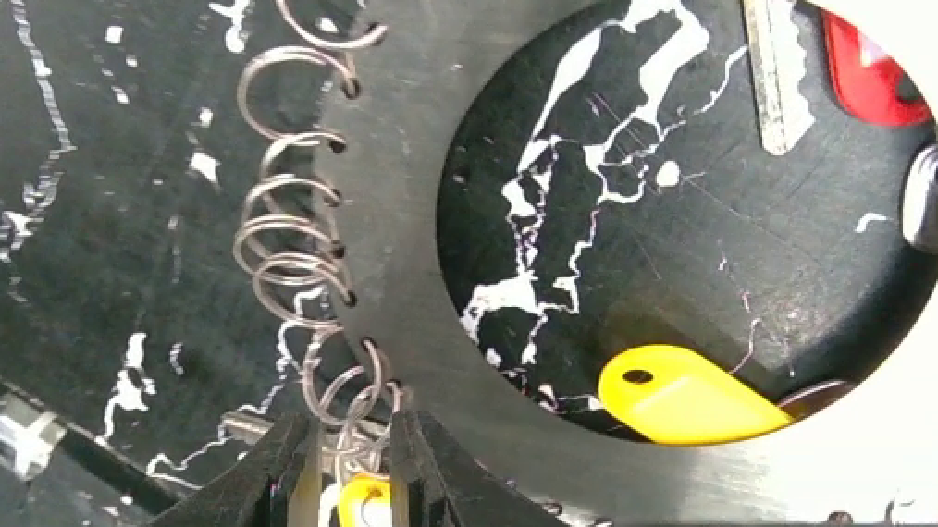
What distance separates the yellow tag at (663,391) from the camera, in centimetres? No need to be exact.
14 centimetres

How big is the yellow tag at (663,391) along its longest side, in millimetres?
31 millimetres

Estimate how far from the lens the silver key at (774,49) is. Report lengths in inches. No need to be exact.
5 inches

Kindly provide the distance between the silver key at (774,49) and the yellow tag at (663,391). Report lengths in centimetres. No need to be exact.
6 centimetres

